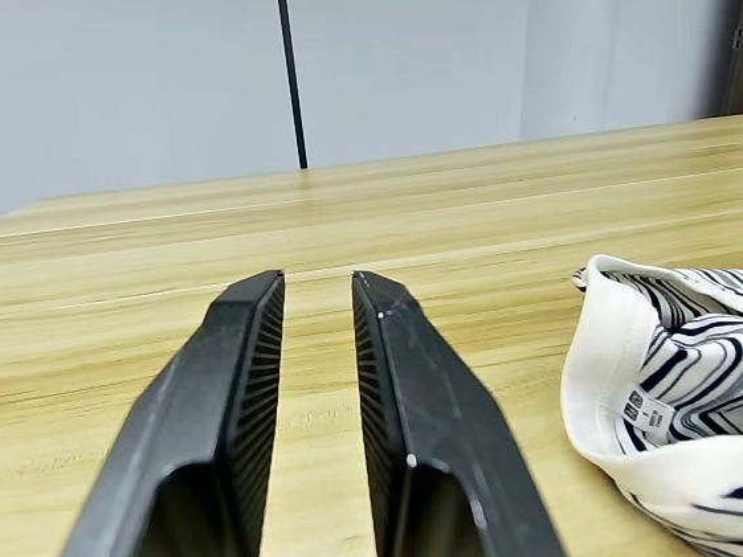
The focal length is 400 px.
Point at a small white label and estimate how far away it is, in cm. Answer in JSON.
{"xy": [645, 409], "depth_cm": 14.4}
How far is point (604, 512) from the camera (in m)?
0.129
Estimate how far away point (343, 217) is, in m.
0.466
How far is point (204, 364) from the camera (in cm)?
6.2
